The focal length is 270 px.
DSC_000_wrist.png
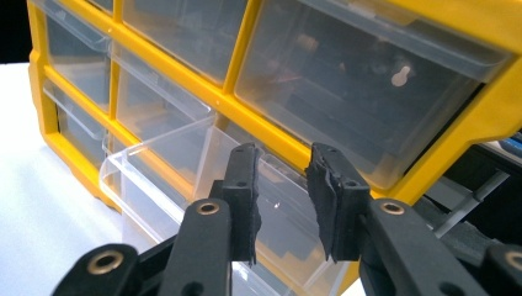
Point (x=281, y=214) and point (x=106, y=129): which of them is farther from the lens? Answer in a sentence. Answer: The farther one is point (x=106, y=129).
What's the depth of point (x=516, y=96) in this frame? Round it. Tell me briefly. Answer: About 0.10 meters from the camera.
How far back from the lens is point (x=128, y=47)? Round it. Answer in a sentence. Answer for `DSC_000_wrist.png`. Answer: Point (x=128, y=47) sits about 0.21 meters away.
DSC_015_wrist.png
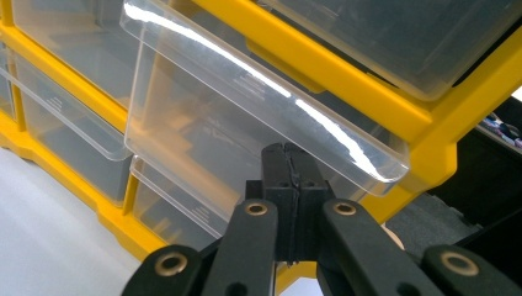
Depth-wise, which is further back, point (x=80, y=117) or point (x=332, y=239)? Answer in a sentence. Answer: I'd go with point (x=80, y=117).
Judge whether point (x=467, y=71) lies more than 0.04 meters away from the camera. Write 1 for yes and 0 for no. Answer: 1
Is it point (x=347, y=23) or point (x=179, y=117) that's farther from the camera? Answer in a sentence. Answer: It's point (x=179, y=117).
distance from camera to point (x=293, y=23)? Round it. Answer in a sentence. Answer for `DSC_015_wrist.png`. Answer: Point (x=293, y=23) sits about 0.11 meters away.
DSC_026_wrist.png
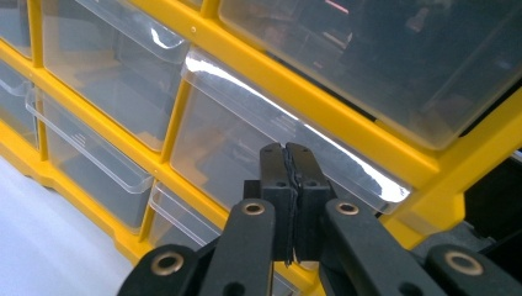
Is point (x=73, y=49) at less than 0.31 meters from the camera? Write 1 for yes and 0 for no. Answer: 1
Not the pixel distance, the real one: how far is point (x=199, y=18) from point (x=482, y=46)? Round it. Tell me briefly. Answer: About 0.11 meters apart.
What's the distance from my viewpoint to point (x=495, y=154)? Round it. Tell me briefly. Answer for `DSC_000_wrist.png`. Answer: 0.84 meters.
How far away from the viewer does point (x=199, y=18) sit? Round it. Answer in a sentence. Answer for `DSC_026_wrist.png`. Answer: It's roughly 0.12 meters from the lens.
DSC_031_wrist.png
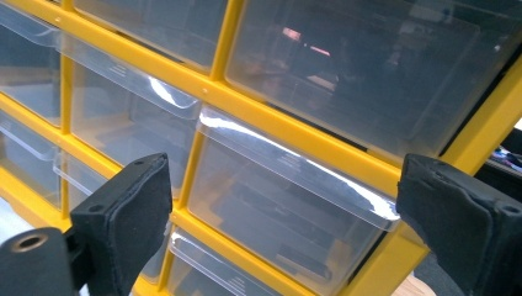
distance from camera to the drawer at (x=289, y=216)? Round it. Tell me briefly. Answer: 0.15 meters or so.
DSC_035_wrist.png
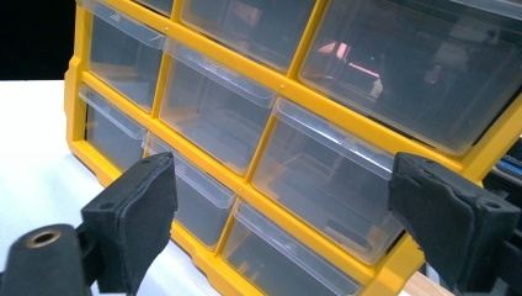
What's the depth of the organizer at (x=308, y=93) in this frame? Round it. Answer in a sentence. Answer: The depth is 0.18 meters.
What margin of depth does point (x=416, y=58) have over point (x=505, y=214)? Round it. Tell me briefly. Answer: Estimated 0.09 meters.
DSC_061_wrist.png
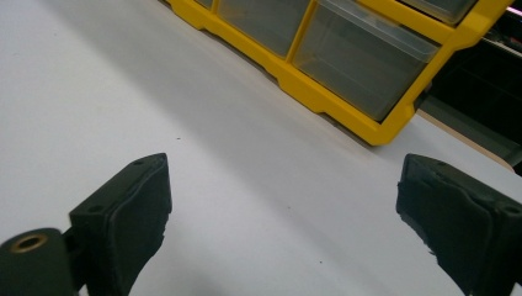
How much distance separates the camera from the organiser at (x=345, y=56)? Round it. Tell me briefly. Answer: Estimated at 0.25 meters.
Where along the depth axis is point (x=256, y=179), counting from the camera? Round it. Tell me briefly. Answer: Maybe 0.19 meters.
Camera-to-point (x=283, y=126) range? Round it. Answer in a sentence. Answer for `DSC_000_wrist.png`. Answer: Its depth is about 0.17 meters.
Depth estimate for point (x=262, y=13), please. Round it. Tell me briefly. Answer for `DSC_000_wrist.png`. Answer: Estimated at 0.15 meters.
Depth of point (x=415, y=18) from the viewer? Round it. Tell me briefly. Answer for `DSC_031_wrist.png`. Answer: Somewhere near 0.11 meters.
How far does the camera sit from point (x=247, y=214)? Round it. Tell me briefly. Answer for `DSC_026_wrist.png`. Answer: Around 0.07 meters.
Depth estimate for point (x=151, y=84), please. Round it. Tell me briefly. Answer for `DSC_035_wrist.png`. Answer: Roughly 0.26 meters from the viewpoint.
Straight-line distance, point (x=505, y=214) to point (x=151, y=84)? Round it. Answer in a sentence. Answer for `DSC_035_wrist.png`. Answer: It comes to 0.27 meters.
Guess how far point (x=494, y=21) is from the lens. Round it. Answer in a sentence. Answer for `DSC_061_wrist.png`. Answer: Its depth is about 0.18 meters.
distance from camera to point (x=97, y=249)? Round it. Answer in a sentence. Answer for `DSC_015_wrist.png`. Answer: The depth is 0.22 meters.
